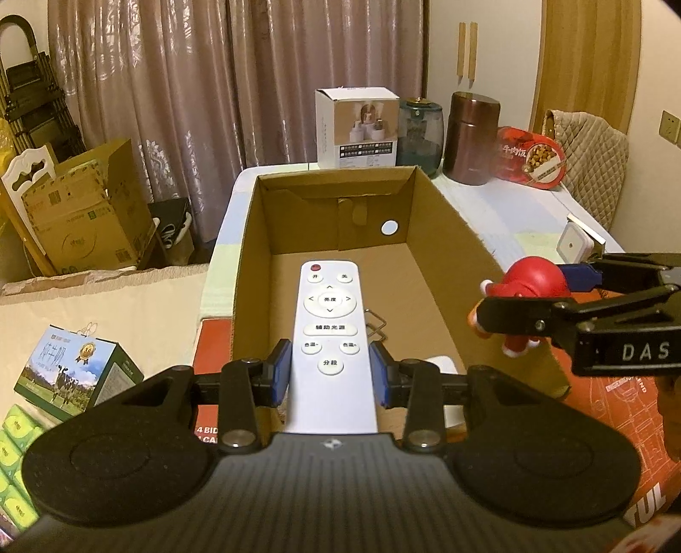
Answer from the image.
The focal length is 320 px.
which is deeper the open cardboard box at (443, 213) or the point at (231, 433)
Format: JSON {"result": "open cardboard box at (443, 213)"}
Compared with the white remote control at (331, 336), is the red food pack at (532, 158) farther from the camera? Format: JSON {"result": true}
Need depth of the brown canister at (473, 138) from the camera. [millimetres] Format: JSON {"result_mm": 576}
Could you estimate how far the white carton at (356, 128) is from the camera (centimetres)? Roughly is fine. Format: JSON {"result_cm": 54}
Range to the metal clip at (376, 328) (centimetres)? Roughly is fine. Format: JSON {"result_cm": 36}
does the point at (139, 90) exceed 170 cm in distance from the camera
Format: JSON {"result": false}
